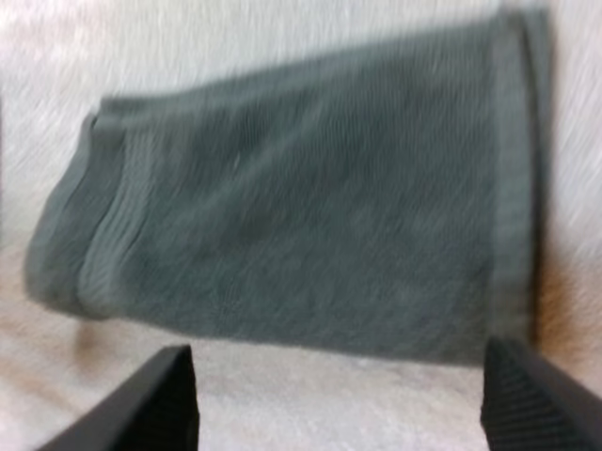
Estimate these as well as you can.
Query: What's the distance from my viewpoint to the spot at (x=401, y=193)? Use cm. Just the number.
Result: 25.7
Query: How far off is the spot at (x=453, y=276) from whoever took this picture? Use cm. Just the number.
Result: 24.2
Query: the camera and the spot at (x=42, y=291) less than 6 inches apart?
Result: No
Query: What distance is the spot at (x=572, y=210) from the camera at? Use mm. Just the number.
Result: 227
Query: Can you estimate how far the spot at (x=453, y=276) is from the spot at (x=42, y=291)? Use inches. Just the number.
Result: 10.7
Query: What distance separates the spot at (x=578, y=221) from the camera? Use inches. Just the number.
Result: 8.9
